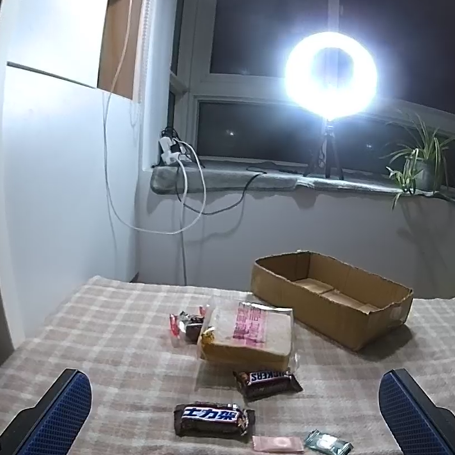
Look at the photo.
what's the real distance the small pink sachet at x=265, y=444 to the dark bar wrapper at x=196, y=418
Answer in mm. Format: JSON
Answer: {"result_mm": 69}
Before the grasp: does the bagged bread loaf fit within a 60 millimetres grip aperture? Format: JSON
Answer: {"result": false}
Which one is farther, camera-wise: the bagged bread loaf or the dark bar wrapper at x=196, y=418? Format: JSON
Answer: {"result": "bagged bread loaf"}
